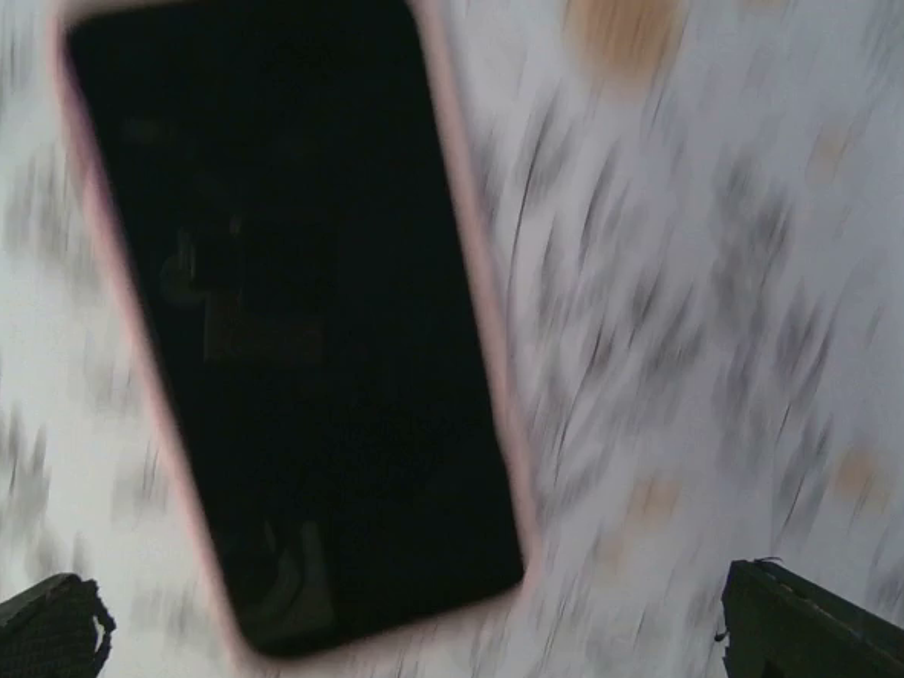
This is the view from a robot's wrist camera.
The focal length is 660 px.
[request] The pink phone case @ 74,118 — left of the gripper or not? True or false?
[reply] true
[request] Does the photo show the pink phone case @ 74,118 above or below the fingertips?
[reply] above
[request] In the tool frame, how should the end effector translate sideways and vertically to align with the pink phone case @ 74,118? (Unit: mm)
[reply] left by 70mm, then up by 62mm
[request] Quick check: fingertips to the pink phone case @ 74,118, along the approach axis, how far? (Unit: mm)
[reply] 68mm
